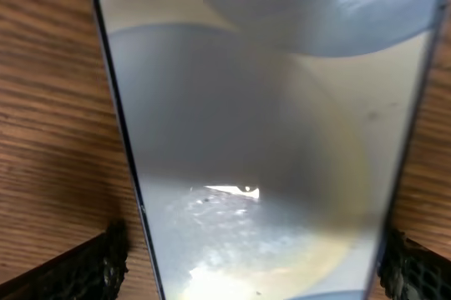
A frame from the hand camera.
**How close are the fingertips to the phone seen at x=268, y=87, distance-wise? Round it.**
2in

